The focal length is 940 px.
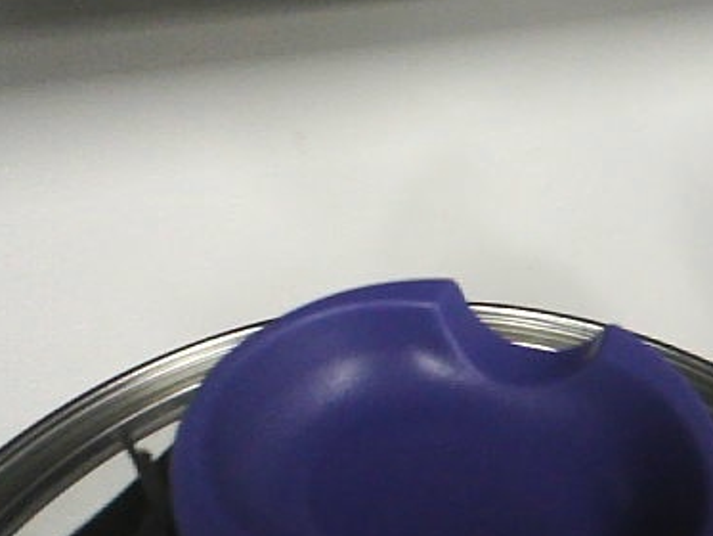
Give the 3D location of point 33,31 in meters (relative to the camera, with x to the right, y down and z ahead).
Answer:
(-0.103, -0.076, 0.314)

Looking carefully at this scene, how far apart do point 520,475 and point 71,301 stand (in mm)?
284

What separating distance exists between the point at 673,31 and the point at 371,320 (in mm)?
307

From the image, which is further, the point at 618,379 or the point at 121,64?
the point at 121,64

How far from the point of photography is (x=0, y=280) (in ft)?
1.150

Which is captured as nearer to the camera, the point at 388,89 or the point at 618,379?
the point at 618,379

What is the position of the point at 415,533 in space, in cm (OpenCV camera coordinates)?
(0.6, 2.8, 10.3)

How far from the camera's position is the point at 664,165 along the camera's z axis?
0.407 metres

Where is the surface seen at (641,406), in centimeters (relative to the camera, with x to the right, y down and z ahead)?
(3.3, 1.6, 10.6)

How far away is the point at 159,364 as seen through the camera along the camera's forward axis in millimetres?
179

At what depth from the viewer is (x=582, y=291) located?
1.407ft

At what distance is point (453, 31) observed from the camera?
1.157ft

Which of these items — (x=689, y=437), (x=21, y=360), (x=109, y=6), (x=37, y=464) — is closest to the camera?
(x=689, y=437)

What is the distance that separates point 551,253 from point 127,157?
7.30 inches

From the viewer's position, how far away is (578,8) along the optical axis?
36.1 cm

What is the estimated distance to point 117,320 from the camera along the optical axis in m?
0.371

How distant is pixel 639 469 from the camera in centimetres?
10.3

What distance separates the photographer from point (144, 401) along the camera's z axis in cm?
17.6

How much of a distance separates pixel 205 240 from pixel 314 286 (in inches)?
1.97

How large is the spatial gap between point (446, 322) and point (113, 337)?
276mm

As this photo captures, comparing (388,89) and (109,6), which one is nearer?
(109,6)

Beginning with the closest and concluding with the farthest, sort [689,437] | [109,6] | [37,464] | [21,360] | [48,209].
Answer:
[689,437], [37,464], [109,6], [48,209], [21,360]

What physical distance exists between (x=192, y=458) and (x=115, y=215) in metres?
0.263
